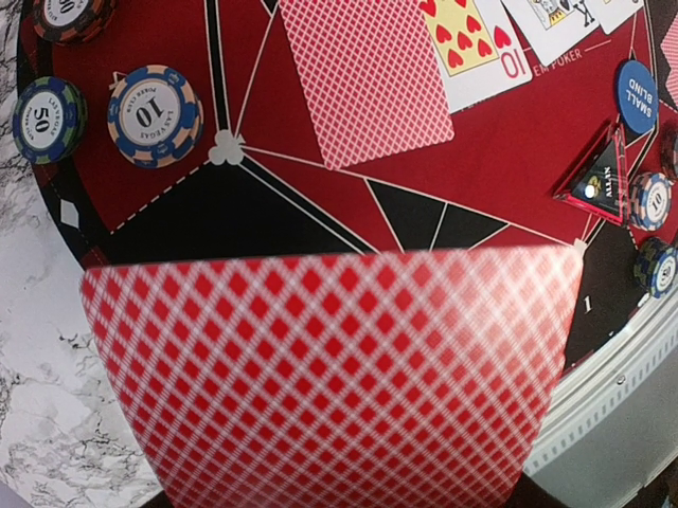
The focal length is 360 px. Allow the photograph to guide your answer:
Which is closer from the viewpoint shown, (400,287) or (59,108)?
(400,287)

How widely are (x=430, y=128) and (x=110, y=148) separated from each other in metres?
0.15

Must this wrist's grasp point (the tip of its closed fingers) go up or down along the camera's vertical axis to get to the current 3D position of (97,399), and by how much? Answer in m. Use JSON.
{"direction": "down", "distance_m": 0.034}

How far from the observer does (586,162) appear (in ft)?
0.56

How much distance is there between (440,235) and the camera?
0.17 meters

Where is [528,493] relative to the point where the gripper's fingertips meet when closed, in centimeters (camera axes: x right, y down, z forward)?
(3.5, -0.7, -3.9)

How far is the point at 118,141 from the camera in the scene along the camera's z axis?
122 millimetres

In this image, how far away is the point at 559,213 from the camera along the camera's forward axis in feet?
0.59

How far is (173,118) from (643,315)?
35.9 cm

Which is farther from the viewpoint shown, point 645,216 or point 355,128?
point 645,216

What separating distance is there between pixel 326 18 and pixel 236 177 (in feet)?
0.27

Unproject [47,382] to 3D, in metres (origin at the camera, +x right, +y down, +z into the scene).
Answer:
(-0.195, 0.079, 0.168)

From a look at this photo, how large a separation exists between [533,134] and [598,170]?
0.05m

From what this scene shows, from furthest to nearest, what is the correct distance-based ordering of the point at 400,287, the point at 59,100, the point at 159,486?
the point at 159,486 > the point at 59,100 > the point at 400,287

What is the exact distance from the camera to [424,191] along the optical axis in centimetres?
16.5

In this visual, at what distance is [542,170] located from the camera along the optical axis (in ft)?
0.56

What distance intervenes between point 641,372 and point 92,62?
0.48 meters

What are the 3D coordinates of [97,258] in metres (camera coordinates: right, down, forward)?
(-0.123, -0.001, 0.149)

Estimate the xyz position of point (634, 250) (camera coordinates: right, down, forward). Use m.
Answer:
(0.208, -0.008, 0.201)

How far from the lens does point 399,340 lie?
0.129 ft

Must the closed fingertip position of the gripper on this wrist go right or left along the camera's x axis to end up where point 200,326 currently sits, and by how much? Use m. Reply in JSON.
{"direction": "left", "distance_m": 0.017}

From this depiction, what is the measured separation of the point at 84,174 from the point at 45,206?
0.03 metres

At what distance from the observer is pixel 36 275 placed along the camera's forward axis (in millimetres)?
147

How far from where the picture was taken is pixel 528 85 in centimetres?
15.4

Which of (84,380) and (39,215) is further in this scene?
(84,380)

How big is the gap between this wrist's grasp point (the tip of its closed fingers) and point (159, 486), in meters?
0.22

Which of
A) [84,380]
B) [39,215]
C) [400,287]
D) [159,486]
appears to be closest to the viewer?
[400,287]
